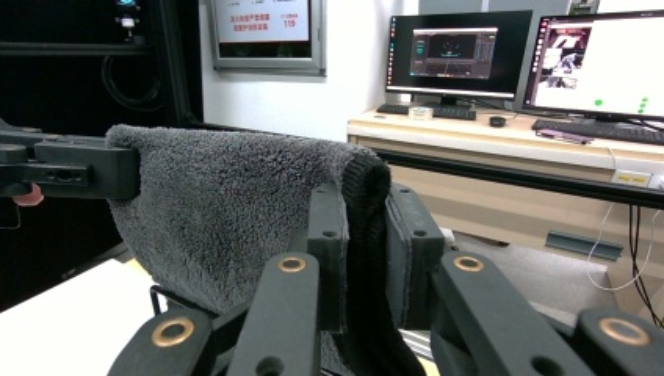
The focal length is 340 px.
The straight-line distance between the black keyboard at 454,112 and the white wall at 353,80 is 0.5 meters.
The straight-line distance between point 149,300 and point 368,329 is 0.6 meters.
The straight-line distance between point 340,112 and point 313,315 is 1.4 meters.
